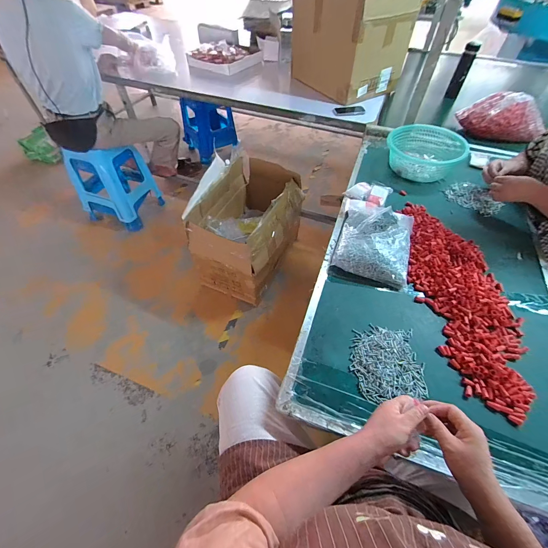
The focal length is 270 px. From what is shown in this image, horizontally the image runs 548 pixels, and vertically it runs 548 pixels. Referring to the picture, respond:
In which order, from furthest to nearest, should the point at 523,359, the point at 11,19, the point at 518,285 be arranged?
1. the point at 11,19
2. the point at 518,285
3. the point at 523,359

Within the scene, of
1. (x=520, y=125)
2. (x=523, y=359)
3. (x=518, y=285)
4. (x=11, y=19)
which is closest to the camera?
(x=523, y=359)

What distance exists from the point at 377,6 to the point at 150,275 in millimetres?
1998

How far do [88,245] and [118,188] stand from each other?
0.464 m

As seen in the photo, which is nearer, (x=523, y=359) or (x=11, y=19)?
(x=523, y=359)

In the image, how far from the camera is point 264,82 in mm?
1867

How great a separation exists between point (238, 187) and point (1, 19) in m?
1.217

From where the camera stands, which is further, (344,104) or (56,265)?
(56,265)

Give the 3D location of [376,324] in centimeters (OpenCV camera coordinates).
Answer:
(24.8, 12.2, 66.0)

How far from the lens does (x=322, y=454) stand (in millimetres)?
402

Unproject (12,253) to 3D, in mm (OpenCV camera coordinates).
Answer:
(-1572, -126, 1696)

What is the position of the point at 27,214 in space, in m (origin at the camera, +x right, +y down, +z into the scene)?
(-1.658, -0.403, 1.900)

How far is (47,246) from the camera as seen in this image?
177.6cm

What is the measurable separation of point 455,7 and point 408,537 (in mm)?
1291

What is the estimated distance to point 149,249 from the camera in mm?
2076

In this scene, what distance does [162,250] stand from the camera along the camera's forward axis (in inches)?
84.24

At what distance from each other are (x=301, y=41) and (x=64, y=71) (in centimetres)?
117.2

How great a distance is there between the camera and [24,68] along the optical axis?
1280mm

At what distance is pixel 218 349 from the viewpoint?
4.625 feet

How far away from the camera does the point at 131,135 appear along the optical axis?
163.0 centimetres

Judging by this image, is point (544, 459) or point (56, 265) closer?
point (544, 459)

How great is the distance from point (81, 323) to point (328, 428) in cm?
161.6

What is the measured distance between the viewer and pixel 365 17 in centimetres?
112.0
